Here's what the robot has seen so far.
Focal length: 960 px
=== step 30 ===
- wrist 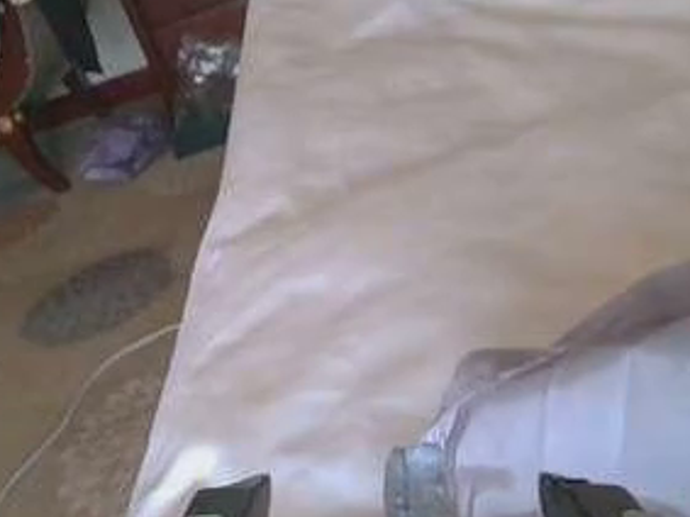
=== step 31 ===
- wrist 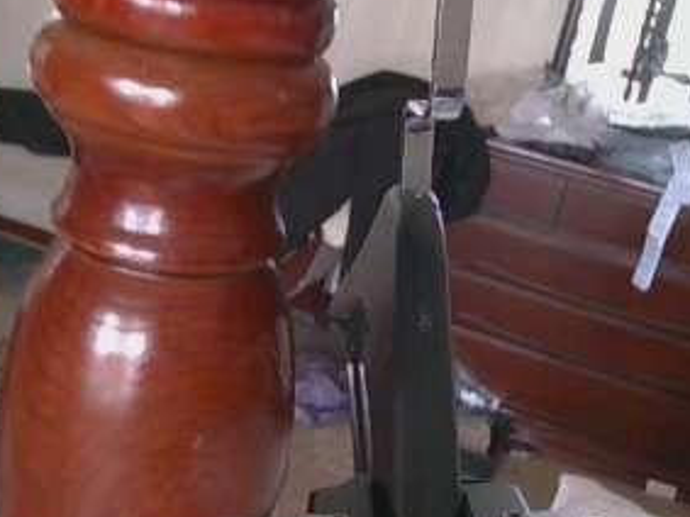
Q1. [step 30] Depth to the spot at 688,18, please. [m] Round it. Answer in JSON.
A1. {"value_m": 0.7}

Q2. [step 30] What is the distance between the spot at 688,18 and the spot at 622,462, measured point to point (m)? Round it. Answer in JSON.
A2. {"value_m": 0.4}

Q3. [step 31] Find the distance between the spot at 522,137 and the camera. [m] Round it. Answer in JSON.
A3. {"value_m": 2.8}

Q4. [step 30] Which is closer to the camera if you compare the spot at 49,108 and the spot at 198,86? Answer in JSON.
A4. {"value": "spot at 198,86"}

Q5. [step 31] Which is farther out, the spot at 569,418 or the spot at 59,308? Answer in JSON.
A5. {"value": "spot at 569,418"}

